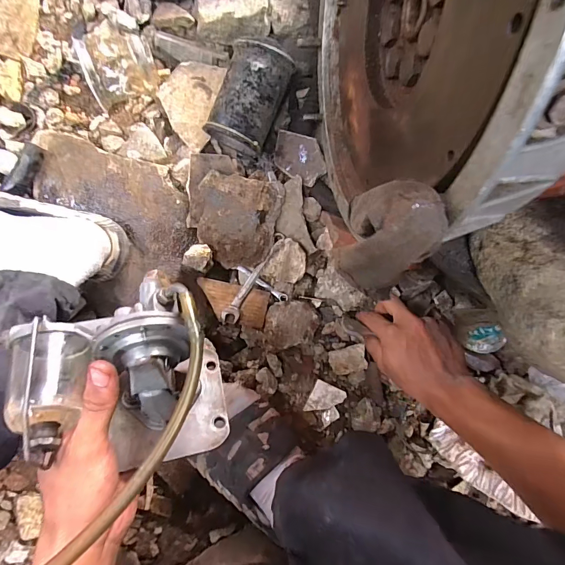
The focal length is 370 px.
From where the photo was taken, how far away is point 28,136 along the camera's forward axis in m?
0.492

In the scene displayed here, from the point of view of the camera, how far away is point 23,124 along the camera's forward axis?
1.620 ft

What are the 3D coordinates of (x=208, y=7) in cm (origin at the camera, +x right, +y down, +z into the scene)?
(-9.6, -35.6, 47.3)

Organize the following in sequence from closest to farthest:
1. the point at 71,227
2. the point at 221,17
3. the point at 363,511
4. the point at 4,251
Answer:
the point at 363,511
the point at 4,251
the point at 71,227
the point at 221,17

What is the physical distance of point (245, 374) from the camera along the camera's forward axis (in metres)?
0.492

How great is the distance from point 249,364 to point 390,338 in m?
0.193

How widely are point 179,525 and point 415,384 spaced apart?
375 millimetres

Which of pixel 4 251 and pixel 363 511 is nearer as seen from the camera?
pixel 363 511

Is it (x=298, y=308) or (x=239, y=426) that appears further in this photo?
(x=298, y=308)

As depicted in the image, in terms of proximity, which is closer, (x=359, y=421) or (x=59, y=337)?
(x=59, y=337)

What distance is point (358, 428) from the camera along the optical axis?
51.0 cm

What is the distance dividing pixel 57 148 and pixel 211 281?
266mm

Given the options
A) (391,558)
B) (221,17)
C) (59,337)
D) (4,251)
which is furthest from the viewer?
(221,17)

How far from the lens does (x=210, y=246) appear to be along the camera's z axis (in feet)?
1.578

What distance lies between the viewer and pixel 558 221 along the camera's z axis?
0.374 metres

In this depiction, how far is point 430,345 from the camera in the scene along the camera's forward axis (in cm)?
40.4

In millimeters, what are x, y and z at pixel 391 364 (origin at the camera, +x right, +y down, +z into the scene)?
(127, 96, 424)

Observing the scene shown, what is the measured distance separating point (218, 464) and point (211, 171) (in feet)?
1.186

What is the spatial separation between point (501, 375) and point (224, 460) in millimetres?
372

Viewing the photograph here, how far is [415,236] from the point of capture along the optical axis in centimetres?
20.7

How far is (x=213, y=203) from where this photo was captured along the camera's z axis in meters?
0.476

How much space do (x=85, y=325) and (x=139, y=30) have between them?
440mm

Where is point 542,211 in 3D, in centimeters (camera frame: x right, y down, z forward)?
(27.3, -7.4, 38.3)
